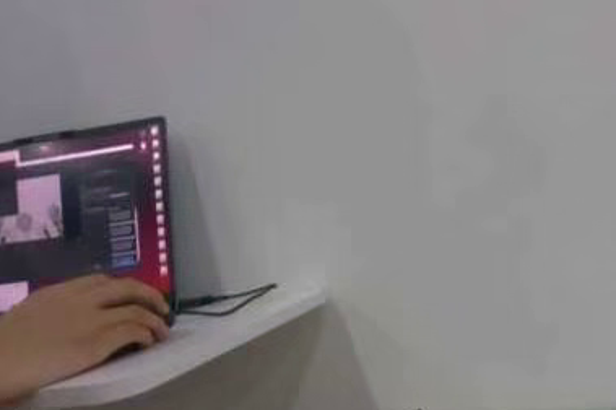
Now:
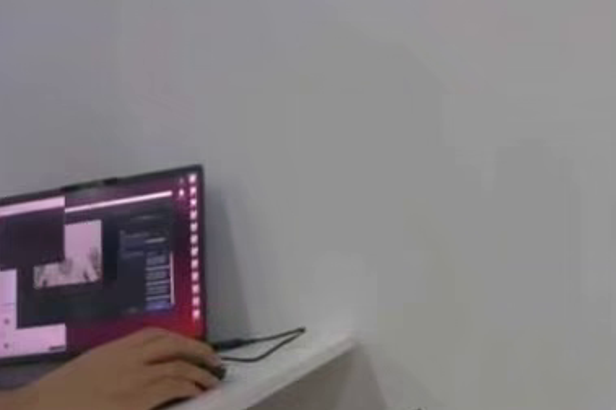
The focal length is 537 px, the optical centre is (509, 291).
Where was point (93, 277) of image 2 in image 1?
[54, 233]
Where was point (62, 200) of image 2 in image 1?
[16, 154]
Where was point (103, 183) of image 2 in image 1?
[58, 136]
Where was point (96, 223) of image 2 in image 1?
[54, 178]
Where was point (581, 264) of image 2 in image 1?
[552, 217]
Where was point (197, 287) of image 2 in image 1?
[163, 243]
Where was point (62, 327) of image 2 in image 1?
[24, 284]
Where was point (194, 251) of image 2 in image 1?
[159, 206]
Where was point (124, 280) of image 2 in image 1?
[87, 236]
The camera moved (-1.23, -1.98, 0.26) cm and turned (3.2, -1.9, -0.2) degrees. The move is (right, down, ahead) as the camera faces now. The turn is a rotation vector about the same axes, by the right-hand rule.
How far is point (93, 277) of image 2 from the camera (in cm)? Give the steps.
Same point in image 1: (54, 233)
Lens distortion: too large to triangulate
Depth ~ 72.9 cm
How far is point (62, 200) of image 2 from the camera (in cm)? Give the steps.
Same point in image 1: (16, 154)
Lens distortion: too large to triangulate
Depth ~ 75.0 cm
